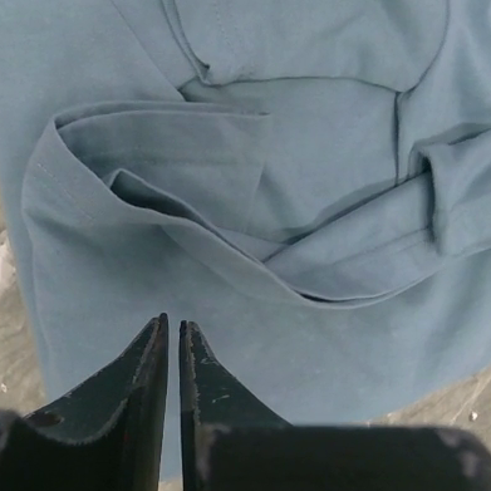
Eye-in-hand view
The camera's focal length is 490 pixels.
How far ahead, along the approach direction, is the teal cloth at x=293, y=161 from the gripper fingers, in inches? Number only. 4.8
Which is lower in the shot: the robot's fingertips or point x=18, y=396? point x=18, y=396
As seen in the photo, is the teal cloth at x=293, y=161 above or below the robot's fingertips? above
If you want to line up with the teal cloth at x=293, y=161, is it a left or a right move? right
